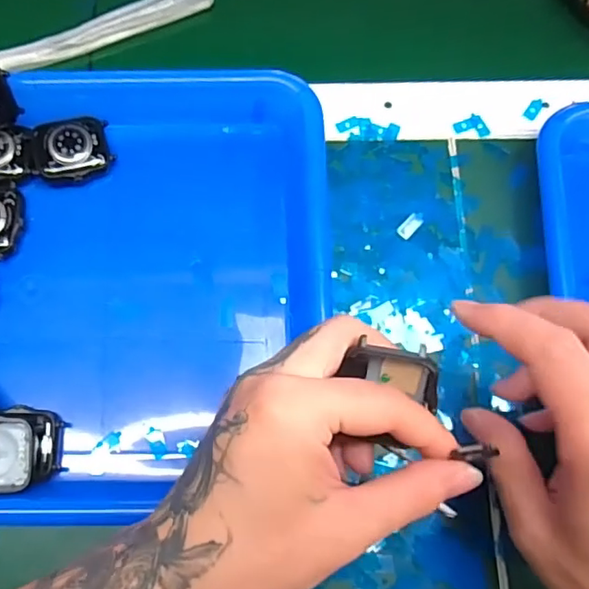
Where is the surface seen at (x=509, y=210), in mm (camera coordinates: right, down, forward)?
(126, -49, 348)

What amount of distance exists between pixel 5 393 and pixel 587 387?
0.894 ft

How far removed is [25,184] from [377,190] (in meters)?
0.210

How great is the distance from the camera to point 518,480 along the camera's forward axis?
23.9cm

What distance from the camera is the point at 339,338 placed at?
0.725ft

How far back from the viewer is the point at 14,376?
0.282 meters

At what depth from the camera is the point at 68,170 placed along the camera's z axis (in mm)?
310

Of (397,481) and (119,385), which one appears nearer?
(397,481)

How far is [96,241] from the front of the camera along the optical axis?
30.9cm

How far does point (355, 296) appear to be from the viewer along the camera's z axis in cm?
32.2

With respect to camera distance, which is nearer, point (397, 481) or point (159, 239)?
point (397, 481)

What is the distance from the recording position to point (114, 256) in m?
0.307

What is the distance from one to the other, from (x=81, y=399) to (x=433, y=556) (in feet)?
0.669

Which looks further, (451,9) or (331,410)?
(451,9)

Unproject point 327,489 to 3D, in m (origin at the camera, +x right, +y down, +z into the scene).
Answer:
(0.012, 0.070, 0.193)

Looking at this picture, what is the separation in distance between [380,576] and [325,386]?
145 millimetres

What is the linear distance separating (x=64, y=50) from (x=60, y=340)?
0.643 feet

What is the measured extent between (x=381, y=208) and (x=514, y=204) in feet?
0.262

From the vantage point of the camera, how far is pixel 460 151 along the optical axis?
14.09 inches

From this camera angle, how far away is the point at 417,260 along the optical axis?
332 mm

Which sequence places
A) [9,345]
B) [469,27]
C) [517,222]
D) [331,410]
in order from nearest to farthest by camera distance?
[331,410] < [9,345] < [517,222] < [469,27]

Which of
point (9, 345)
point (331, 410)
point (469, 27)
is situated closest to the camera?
point (331, 410)

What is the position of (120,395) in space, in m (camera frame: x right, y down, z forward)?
(-0.096, 0.056, 0.286)
